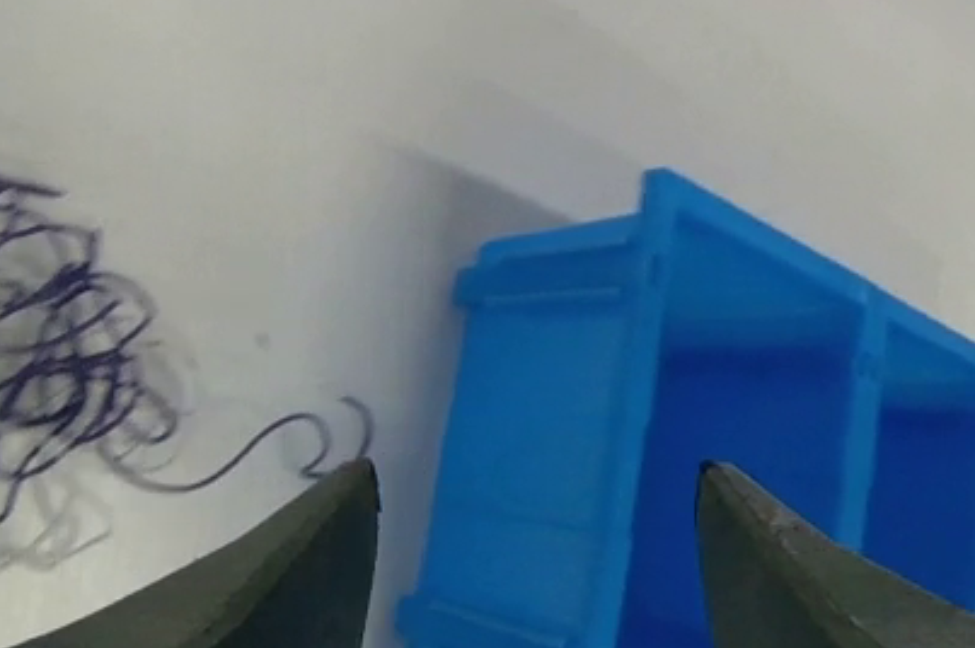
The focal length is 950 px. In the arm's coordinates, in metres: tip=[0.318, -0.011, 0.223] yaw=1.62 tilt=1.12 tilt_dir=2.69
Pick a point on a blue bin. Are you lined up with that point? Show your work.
Blue bin: at (649, 344)
Where the gripper would land if it went straight down: (73, 439)
Error right in the picture ≈ 0.146 m
Error up in the picture ≈ 0.031 m
Picture right, in the arm's axes = (cos(yaw), sin(yaw)) = (cos(1.62), sin(1.62)) = (-0.049, 0.999)
Picture up, in the arm's axes = (-sin(yaw), cos(yaw)) = (-0.999, -0.049)
Move = error right * picture right + error up * picture up = 0.146 * (-0.049, 0.999) + 0.031 * (-0.999, -0.049) = (-0.038, 0.144) m
Goal = tip + move = (0.318, -0.011) + (-0.038, 0.144) = (0.280, 0.133) m
Length of the move = sqrt((-0.038)^2 + 0.144^2) = 0.149 m
Lined up (within 0.02 m)? 0.149 >= 0.02, so no
